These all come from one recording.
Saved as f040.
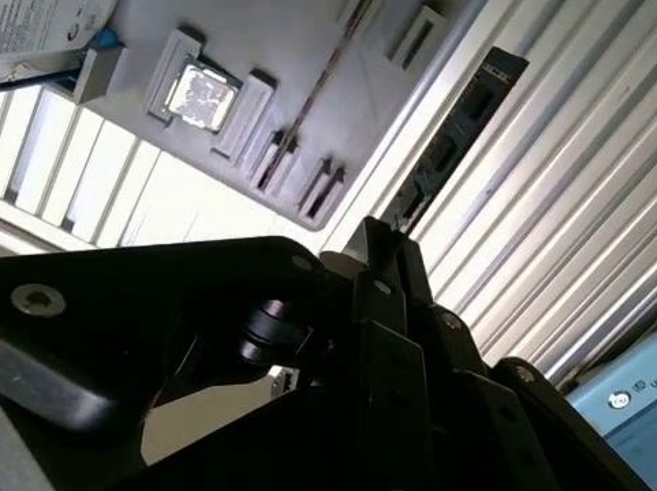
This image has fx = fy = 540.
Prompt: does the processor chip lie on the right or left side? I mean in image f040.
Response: left

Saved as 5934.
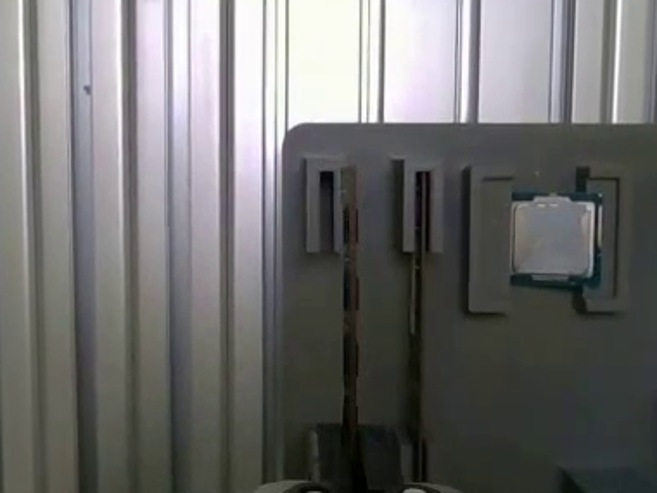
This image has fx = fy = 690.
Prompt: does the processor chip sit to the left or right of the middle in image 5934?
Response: right

